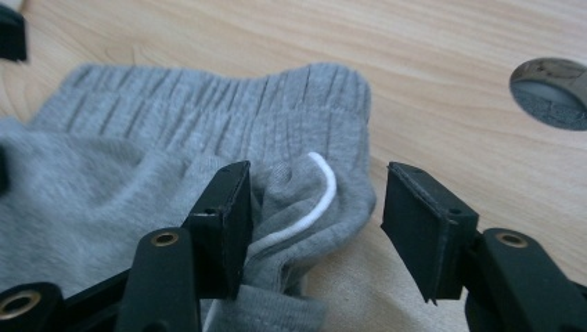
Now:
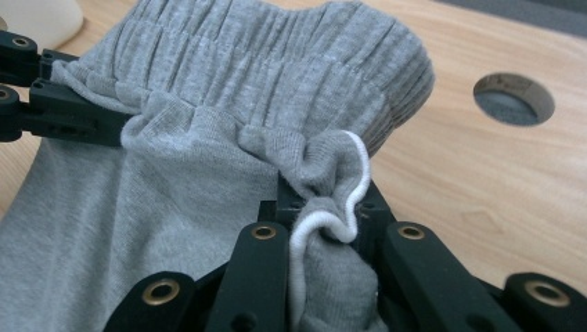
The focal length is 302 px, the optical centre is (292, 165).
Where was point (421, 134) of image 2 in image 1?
[444, 142]
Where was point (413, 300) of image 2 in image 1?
on the gripper
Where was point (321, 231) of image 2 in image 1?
moved
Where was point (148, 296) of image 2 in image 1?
on the gripper
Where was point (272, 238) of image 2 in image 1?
on the gripper
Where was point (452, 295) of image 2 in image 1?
on the gripper
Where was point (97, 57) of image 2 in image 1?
moved
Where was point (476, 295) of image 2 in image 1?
on the gripper
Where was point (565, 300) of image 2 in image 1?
on the gripper
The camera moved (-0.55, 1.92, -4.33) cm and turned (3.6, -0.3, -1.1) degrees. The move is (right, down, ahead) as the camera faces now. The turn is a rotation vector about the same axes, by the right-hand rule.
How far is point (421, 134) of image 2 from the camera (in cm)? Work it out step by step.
Same point in image 1: (444, 142)
Lens distortion: small
Corrected for the turn = (444, 142) rotated by (-3.6, 0.3, 1.1) degrees = (446, 164)
Shift in y = 164 - 134 = 30 px
Pixels from centre = 164 - 165 = -1 px
Depth = (focal length × move down - pixels from centre × move ahead) / shift = (302 × 1.92 - (-1) × (-4.33)) / 30 = (579.84 - 4.33) / 30 = 575.51 / 30 = 19.2 cm
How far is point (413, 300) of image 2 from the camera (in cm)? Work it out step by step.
Same point in image 1: it moves with the camera, so can't triangulate
Estimated depth ≈ 5.5 cm
